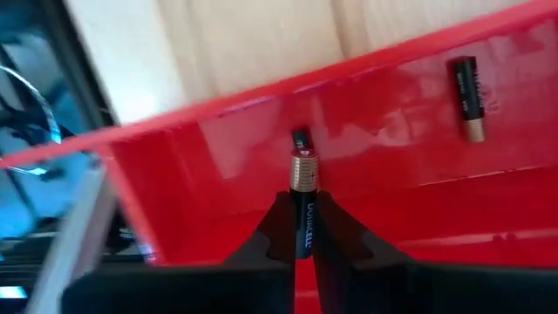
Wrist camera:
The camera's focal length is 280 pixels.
Point [310, 143] sits deeper in the scene than point [472, 47], by 39 mm.
In camera coordinates, point [112, 153] has a depth of 163 mm.
Point [296, 125] has a depth from the camera of 179 mm.
